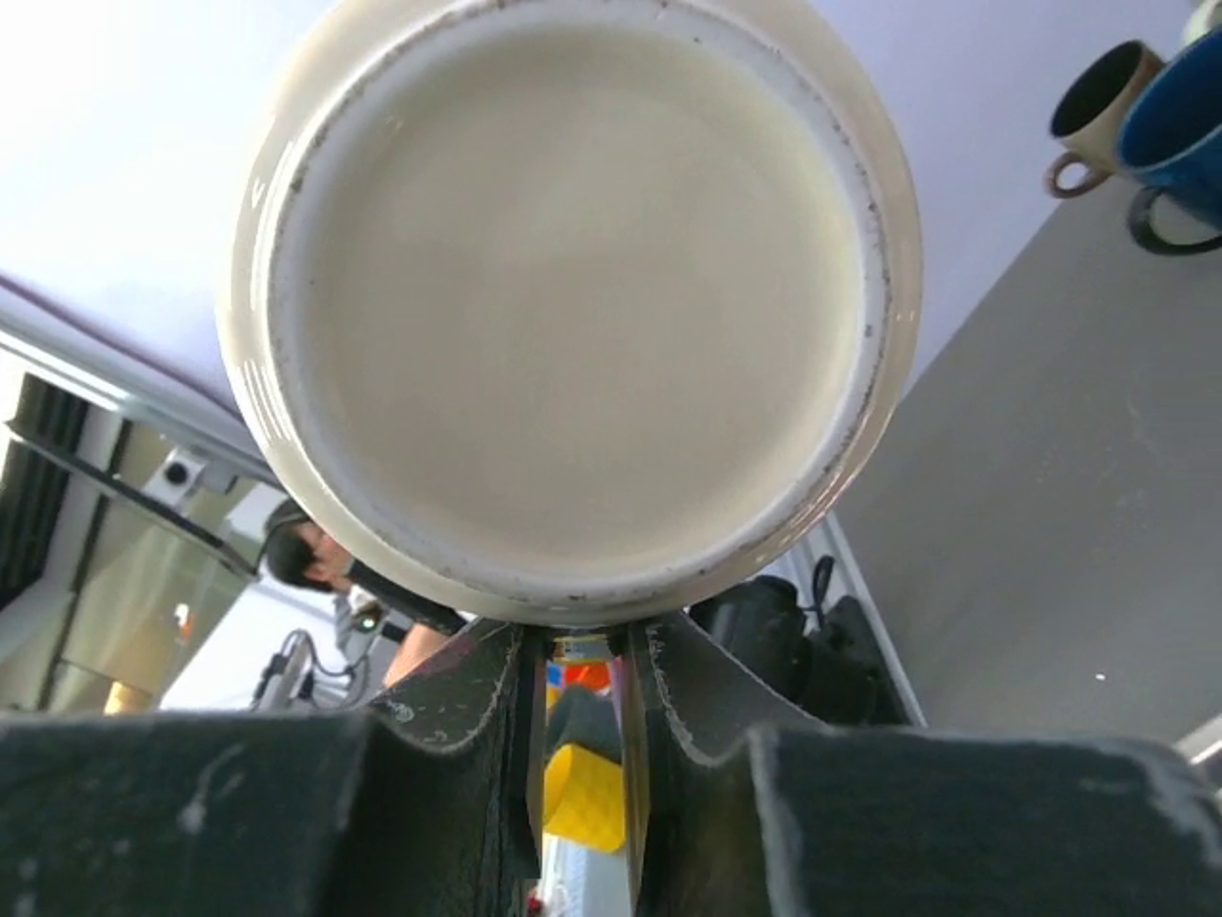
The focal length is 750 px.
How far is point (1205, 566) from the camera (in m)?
0.361
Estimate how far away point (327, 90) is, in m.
0.078
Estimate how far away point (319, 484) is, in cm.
9.2
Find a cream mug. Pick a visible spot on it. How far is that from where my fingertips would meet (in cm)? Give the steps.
Where the fingertips would meet: pixel (592, 566), depth ≈ 14.9 cm
Cream mug: pixel (566, 319), depth ≈ 8.7 cm
Forward = object depth − fingertip depth = 8.7 − 14.9 = -6.2 cm
Right of the fingertips ≈ -0.1 cm
Down from the fingertips ≈ -3.7 cm
Distance = √(forward² + right² + down²) = √((-6.2)² + (-0.1)² + (-3.7)²) = 7.2 cm
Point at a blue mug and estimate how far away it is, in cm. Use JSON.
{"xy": [1169, 163], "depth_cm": 38.8}
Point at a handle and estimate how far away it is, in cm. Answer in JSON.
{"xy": [1142, 230], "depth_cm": 49.6}
